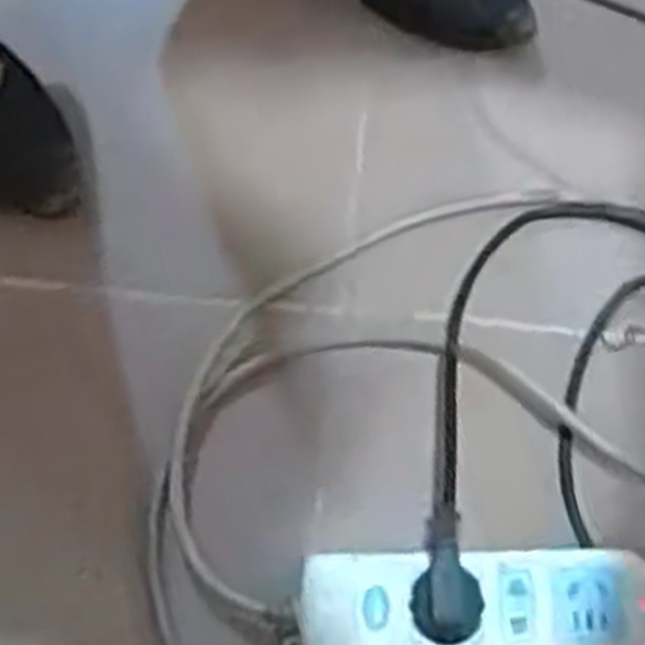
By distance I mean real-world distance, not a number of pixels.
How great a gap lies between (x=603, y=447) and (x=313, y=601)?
0.16 metres

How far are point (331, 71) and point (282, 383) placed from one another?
0.611ft

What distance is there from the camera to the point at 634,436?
1.985 ft

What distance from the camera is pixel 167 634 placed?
58.4cm

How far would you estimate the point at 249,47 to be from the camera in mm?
696

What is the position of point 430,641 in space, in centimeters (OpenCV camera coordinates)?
(5.0, 14.6, 55.3)

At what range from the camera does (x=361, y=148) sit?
2.185 ft

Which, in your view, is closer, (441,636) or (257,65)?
(441,636)

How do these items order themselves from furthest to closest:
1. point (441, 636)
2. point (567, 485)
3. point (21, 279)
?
point (21, 279) → point (567, 485) → point (441, 636)

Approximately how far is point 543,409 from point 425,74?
207 millimetres

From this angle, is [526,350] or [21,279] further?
[21,279]

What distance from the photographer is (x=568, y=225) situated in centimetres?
63.7

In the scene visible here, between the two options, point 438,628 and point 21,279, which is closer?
point 438,628

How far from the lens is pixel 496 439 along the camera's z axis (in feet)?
2.07

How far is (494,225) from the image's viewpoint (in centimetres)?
65.2

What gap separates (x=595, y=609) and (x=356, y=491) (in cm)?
13.1

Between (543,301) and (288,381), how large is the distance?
0.14 meters

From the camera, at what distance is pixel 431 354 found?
2.077ft

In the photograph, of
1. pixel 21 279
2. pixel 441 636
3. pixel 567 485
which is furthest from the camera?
pixel 21 279

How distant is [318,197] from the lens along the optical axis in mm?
661

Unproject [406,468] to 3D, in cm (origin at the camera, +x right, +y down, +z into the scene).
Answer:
(4.3, 7.4, 61.4)

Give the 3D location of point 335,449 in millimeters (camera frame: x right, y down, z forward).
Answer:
(7, 65, 617)

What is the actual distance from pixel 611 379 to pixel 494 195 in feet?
0.39
